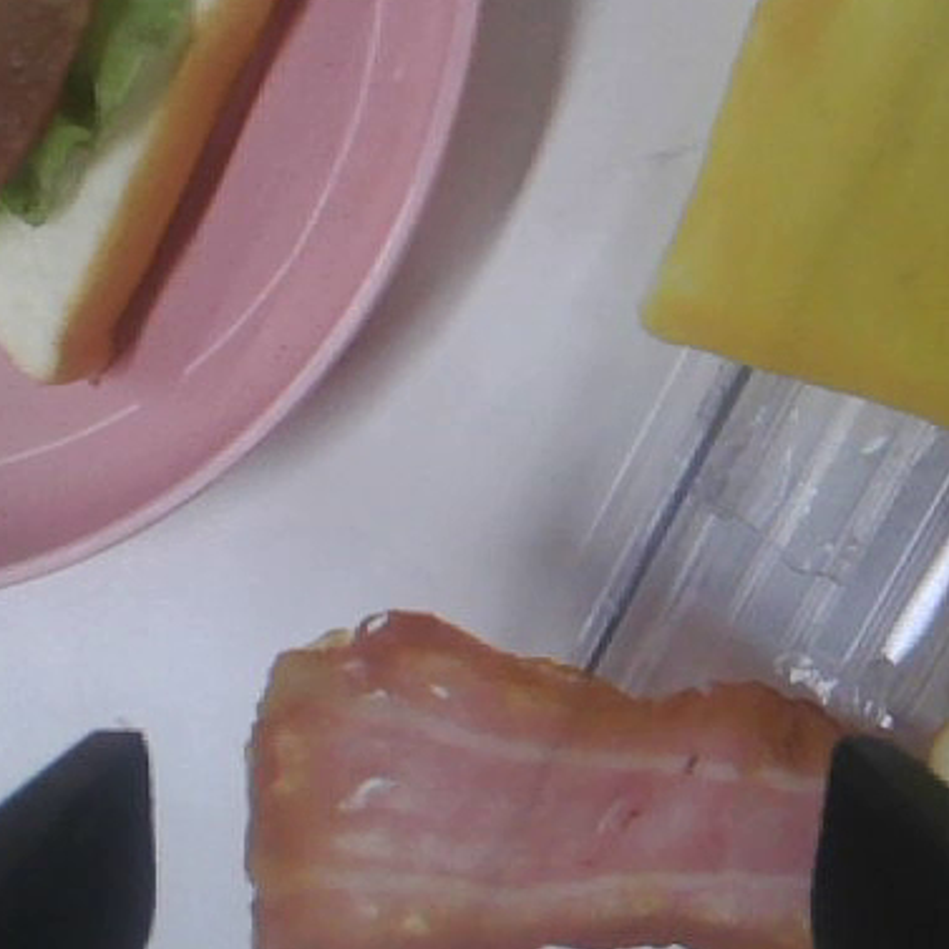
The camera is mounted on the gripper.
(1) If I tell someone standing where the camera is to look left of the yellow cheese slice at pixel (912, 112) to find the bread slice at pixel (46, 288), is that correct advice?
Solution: yes
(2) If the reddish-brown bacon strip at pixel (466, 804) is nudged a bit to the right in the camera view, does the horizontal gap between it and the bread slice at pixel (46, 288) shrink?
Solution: no
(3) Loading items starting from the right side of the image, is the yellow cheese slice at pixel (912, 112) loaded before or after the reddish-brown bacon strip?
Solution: before
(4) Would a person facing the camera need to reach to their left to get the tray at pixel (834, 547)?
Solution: yes
